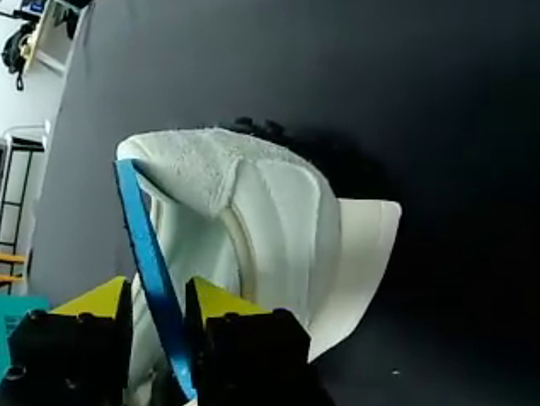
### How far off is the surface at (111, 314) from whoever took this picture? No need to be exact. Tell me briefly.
87 millimeters or so.

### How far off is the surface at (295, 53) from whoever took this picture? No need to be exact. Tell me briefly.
222 millimeters or so.

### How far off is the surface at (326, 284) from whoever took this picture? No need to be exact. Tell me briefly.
147 millimeters or so.

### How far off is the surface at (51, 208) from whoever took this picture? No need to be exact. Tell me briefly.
633 millimeters or so.

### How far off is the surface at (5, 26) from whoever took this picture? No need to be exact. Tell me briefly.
2005 millimeters or so.

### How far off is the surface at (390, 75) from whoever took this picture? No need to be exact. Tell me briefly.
174 millimeters or so.

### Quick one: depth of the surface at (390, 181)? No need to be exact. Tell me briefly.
Looks like 172 millimeters.

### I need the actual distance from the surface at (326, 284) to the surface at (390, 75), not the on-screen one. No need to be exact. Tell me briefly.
roughly 107 millimeters

